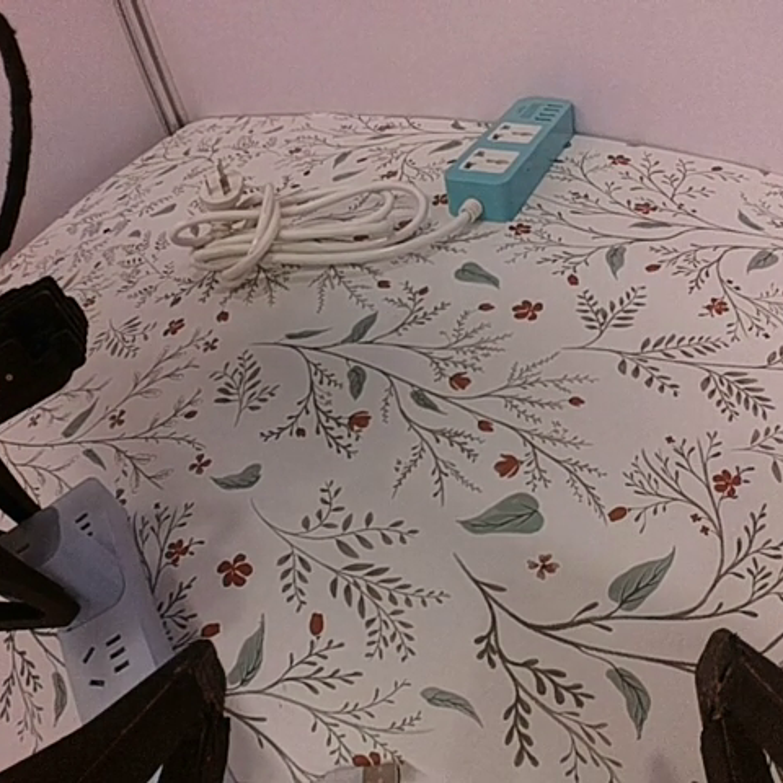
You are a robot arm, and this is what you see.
The sideways direction that takes the gripper toward the pale blue power strip is right.
Toward the pale blue power strip, the floral table cover at column 460, row 490 must move in the image in this vertical direction: up.
the floral table cover at column 460, row 490 is the destination; in depth from the camera, the pale blue power strip goes closer
